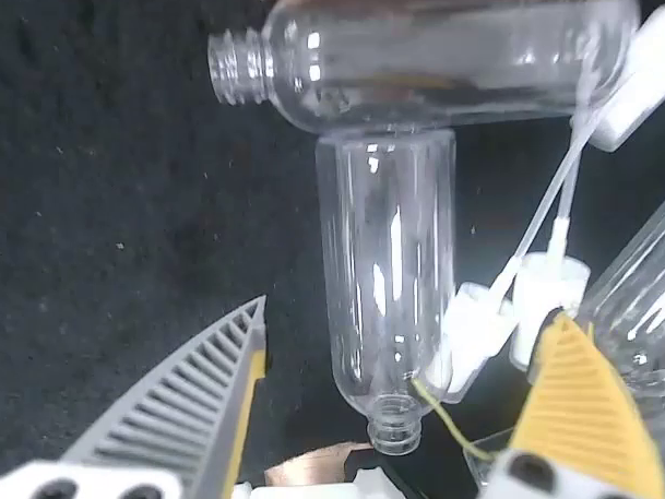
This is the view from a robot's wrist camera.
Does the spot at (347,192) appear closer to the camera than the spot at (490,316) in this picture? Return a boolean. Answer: true
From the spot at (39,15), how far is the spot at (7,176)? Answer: around 5.5 cm
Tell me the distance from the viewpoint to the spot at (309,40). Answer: around 13.1 cm
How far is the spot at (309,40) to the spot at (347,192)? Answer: around 4.2 cm
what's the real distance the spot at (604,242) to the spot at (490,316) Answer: around 5.3 cm
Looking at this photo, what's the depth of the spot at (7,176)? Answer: around 17.1 cm
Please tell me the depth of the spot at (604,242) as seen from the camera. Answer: around 18.2 cm
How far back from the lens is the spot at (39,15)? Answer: around 15.8 cm
